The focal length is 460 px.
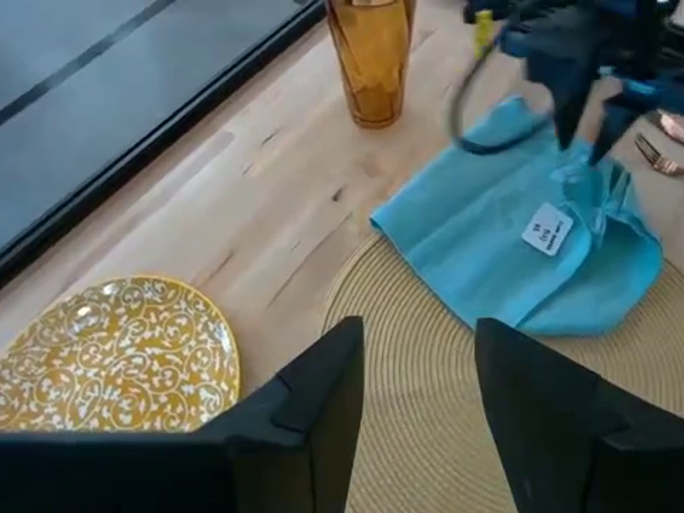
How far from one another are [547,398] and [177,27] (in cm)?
237.5

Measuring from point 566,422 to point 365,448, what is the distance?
12.81 inches

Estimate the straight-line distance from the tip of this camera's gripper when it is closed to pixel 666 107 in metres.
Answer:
0.31

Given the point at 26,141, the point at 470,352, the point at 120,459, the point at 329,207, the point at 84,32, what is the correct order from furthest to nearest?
the point at 84,32 → the point at 26,141 → the point at 329,207 → the point at 470,352 → the point at 120,459

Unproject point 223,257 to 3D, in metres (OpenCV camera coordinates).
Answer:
(-0.117, 0.001, 0.466)

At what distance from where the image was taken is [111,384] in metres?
0.41

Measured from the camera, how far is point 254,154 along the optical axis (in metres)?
0.53

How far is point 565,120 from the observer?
0.40 meters

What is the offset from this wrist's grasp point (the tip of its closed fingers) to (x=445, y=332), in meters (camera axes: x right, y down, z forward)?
(0.074, 0.047, 0.294)

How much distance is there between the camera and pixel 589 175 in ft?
1.42

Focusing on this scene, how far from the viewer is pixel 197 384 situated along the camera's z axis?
0.40 metres

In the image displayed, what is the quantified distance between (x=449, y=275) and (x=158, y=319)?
26.7 cm

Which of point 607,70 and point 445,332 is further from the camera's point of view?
point 445,332

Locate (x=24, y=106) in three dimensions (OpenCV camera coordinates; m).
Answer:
(-1.226, -0.583, 1.872)

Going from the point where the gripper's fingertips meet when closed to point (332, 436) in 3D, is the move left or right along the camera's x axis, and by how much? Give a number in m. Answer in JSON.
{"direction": "left", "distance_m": 0.020}

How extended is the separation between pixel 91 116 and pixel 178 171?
5.119 feet

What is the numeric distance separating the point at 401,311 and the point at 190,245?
0.730 feet

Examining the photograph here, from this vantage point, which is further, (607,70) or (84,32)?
(84,32)

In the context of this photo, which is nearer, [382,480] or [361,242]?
[382,480]

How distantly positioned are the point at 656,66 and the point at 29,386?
0.57 metres

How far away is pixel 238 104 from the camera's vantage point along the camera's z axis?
1.889 feet

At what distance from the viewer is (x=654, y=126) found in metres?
0.51

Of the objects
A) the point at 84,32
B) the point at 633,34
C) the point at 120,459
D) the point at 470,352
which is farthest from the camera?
the point at 84,32

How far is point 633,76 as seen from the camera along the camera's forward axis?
32.9 centimetres

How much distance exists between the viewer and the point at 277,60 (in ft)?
2.01

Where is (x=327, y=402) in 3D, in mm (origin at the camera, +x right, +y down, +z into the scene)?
(-2, 21, 66)

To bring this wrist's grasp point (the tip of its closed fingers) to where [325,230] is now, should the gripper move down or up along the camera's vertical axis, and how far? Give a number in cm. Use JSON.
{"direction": "up", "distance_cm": 4.7}
